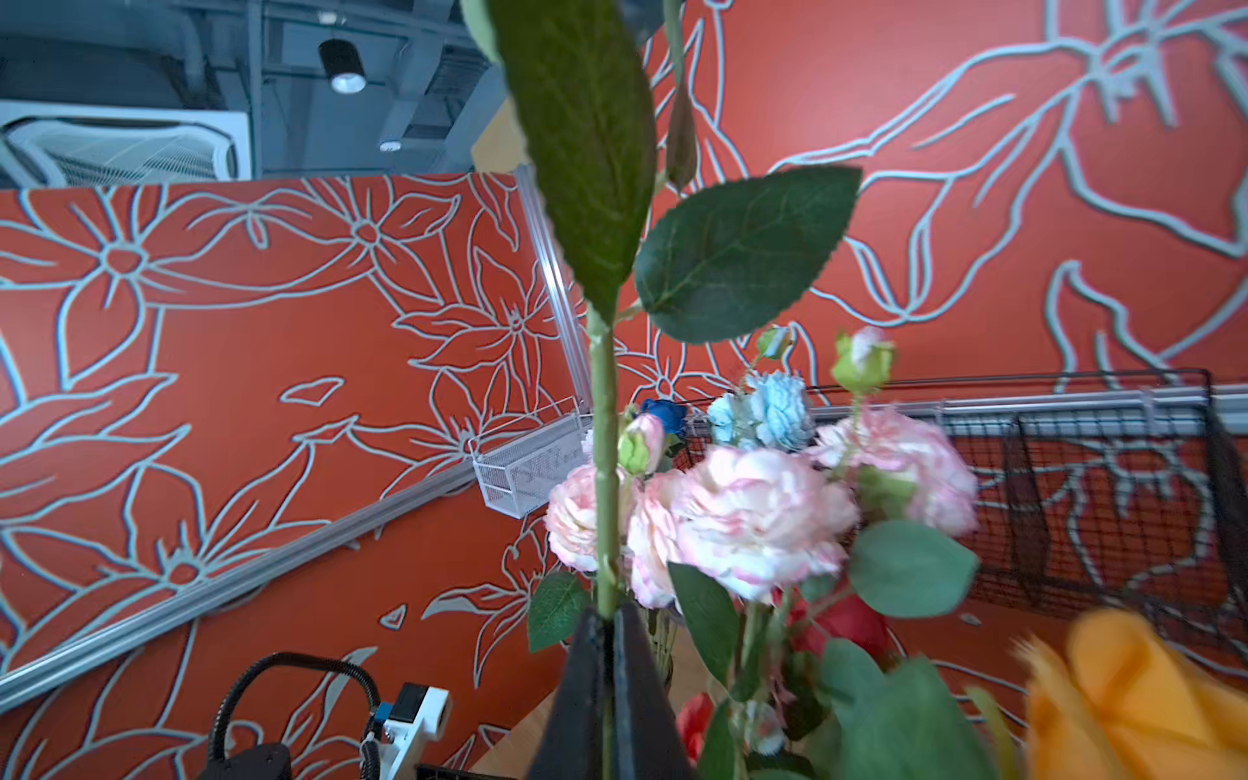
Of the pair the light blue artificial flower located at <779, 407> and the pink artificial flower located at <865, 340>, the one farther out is the light blue artificial flower.
